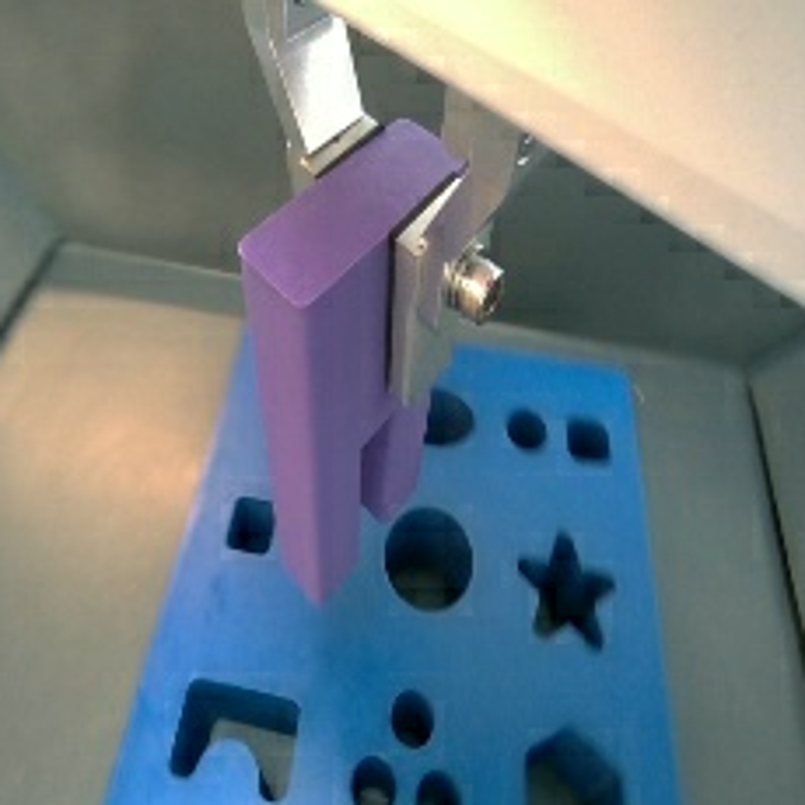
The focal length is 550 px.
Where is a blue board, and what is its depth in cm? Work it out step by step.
Position in the image: (481, 708)
Opposite edges: (162, 619), (656, 619)
Size in the image = 656 - 162 = 494 px
Physical size ≈ 23.0 cm
Distance from the camera = focal length * physical size / size in the image = 550 * 23.0 / 494 = 25.6 cm
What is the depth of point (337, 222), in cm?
11.7
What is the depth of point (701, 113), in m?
0.06
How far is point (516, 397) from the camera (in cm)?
31.2
